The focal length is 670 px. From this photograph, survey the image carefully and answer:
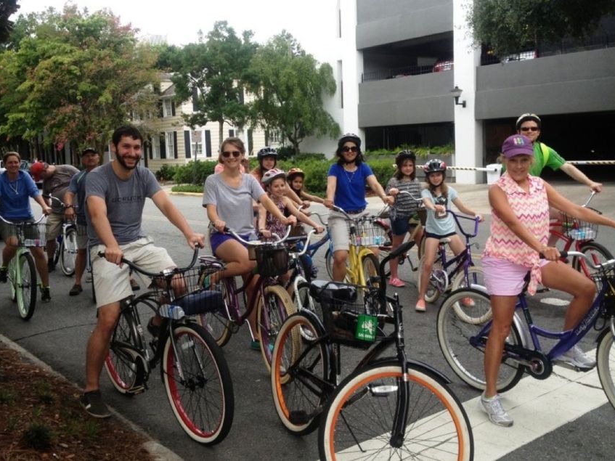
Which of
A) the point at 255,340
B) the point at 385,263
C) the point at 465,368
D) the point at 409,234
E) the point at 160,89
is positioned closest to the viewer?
the point at 385,263

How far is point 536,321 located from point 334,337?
3684mm

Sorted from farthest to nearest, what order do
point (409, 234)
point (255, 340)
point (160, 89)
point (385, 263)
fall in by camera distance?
point (160, 89) → point (409, 234) → point (255, 340) → point (385, 263)

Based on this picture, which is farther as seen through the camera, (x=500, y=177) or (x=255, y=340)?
(x=255, y=340)

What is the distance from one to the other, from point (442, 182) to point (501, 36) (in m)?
12.8

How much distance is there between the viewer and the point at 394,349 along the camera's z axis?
620cm

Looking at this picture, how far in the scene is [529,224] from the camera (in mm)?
4284

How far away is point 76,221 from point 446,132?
921 inches

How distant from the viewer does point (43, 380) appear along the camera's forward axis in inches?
212

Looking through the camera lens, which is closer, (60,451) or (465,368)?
(60,451)

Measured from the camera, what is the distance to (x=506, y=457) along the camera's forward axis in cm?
391

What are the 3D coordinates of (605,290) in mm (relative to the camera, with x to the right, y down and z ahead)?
(1801, 359, 4017)

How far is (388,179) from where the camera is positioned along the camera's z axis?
24.5 metres

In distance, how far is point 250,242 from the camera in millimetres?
5343

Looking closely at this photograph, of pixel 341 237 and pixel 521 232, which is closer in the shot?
pixel 521 232

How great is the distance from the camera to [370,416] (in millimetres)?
4283

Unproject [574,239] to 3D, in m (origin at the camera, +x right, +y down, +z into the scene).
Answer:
(2.91, 0.10, 7.26)

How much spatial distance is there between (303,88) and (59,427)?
30.5m

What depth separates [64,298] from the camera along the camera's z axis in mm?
9012

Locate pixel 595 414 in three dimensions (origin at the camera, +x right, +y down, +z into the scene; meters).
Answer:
(1.93, 1.24, 4.46)

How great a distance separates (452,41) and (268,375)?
26438 millimetres

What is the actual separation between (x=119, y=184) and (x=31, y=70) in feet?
122

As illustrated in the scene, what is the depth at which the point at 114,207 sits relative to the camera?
492 cm
